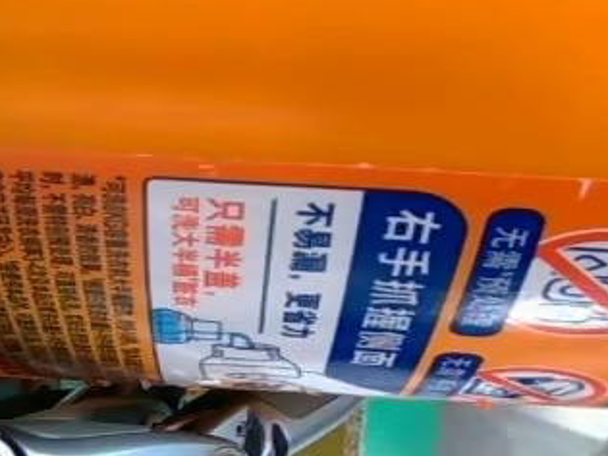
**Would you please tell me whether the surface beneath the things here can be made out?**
Not clearly, because a close-up orange container blocks most of the view and only a cluttered strip shows at the bottom.

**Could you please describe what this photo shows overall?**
A large orange container with a printed Chinese label fills most of the view, very close to the camera and turned on its side. The label has blue and white panels, small drawings and red prohibition symbols. Along the bottom edge, parts of some grey or metallic-looking items and a green patch can be seen.

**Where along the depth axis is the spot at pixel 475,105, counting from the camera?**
roughly 8.0 cm

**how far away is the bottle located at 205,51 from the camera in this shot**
roughly 7.7 cm

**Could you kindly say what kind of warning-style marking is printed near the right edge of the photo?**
There are red circles with diagonal slashes over small line drawings.

